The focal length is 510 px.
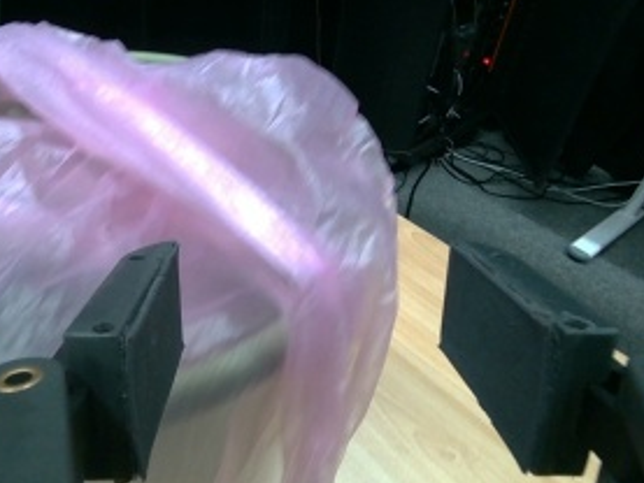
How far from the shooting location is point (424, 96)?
168.3 cm

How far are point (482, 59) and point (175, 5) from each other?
3.892 feet

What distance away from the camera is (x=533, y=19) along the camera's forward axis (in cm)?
178.6

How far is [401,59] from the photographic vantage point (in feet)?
5.15

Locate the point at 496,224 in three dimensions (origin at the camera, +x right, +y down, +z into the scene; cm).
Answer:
(56.4, -5.7, 171.7)

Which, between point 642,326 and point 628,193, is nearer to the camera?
point 642,326

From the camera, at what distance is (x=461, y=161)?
2.00 metres

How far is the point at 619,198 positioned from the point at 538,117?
0.45 m

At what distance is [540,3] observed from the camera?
174.3 centimetres

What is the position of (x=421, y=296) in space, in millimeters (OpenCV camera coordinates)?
(83, 46, 437)

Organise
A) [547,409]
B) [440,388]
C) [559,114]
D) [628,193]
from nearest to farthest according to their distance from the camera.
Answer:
1. [547,409]
2. [440,388]
3. [559,114]
4. [628,193]

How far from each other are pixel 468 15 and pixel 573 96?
1.637ft

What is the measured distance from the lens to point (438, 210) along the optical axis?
1738mm

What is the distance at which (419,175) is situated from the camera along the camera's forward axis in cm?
185.9

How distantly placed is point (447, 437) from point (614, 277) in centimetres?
147.2

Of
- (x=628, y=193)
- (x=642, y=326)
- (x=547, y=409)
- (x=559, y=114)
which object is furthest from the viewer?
(x=628, y=193)

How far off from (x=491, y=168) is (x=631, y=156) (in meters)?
0.46

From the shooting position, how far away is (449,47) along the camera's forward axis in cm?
180.7

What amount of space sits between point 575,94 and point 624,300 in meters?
0.61

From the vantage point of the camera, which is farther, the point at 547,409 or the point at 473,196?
the point at 473,196

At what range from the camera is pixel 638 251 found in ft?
5.57

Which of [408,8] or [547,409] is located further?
[408,8]

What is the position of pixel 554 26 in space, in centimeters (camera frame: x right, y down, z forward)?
(72.9, -68.1, 167.1)
